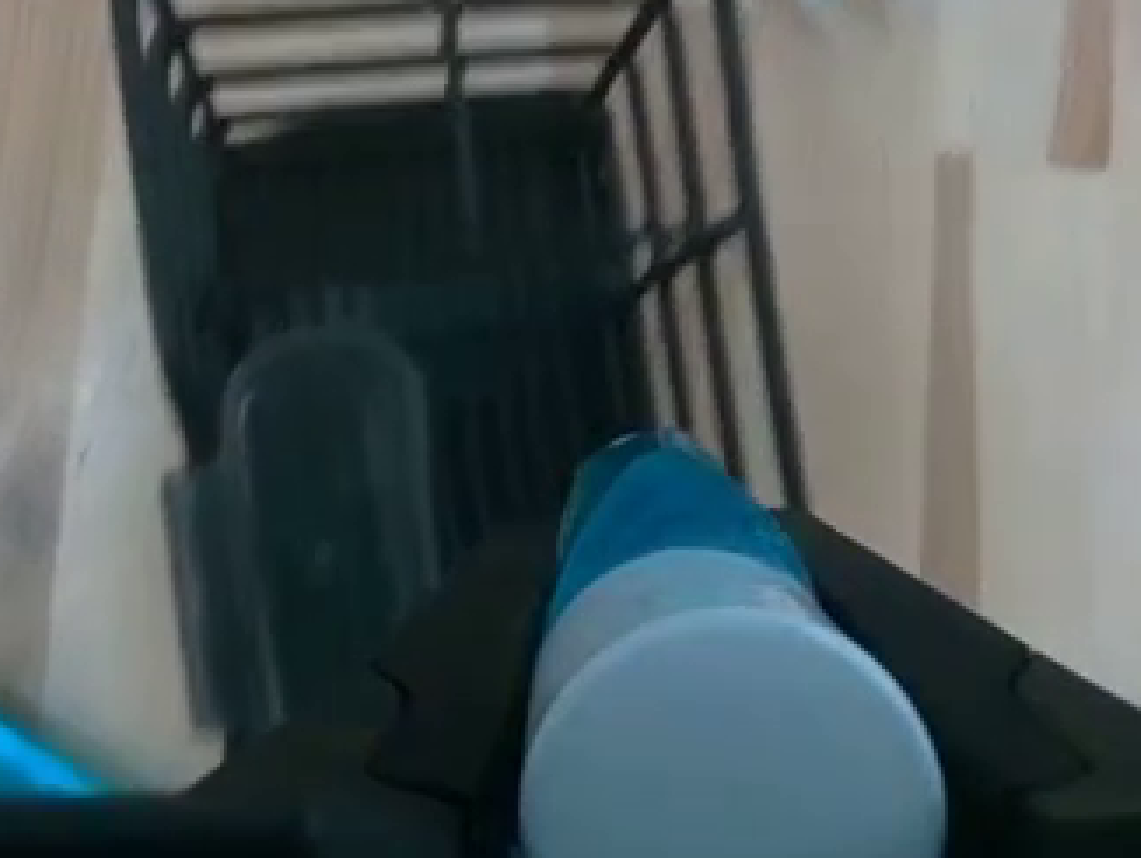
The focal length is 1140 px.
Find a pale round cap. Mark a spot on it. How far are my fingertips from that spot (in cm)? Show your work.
Where the fingertips would meet: at (668, 559), depth ≈ 11.0 cm
Pale round cap: at (715, 737), depth ≈ 6.1 cm
Forward = object depth - fingertip depth = 6.1 - 11.0 = -4.9 cm
Right of the fingertips ≈ -0.2 cm
Down from the fingertips ≈ 0.1 cm
Total distance = √(forward² + right² + down²) = √((-4.9)² + (-0.2)² + 0.1²) = 4.9 cm
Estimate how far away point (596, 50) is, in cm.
24.0
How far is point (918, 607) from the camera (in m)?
0.083
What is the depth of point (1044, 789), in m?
0.059
